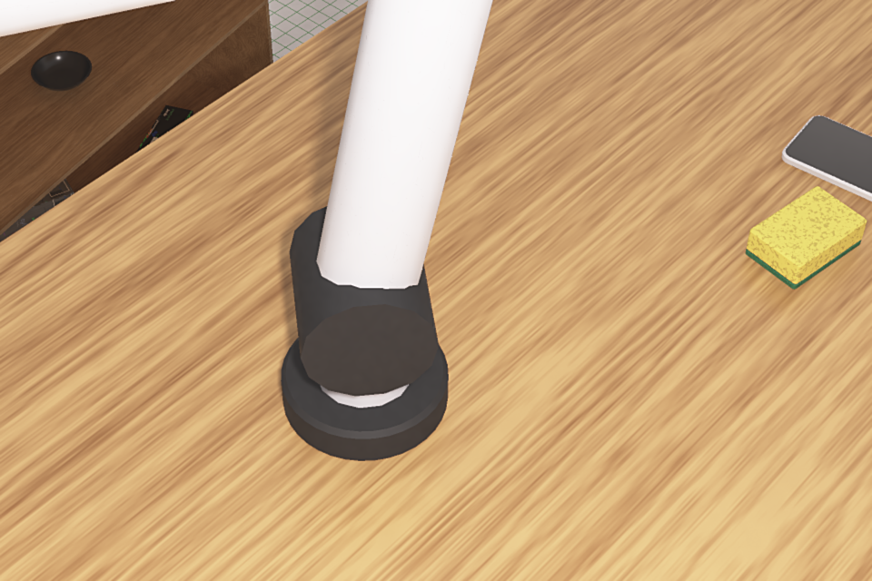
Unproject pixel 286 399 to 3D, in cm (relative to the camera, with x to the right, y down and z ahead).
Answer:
(-11.4, 8.3, 123.0)

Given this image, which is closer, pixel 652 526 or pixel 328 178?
pixel 652 526

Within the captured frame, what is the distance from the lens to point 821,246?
1349 millimetres

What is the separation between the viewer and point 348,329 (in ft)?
3.708

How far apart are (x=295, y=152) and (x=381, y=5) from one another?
502 mm

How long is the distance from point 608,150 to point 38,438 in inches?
22.50

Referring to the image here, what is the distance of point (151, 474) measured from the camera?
1.218 m

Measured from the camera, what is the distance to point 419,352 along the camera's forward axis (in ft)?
3.800

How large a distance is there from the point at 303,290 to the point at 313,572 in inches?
7.97

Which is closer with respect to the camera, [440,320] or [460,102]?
[460,102]

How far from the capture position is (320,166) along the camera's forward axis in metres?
1.456

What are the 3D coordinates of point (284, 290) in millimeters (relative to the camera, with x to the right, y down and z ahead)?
(-126, 0, 1350)

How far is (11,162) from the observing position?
2186mm

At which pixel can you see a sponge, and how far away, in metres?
[805, 237], 1.356 metres

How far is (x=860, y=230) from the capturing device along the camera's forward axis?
1374 millimetres

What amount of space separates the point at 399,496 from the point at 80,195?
0.432 metres

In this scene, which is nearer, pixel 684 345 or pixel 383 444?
pixel 383 444

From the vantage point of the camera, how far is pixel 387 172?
41.37 inches
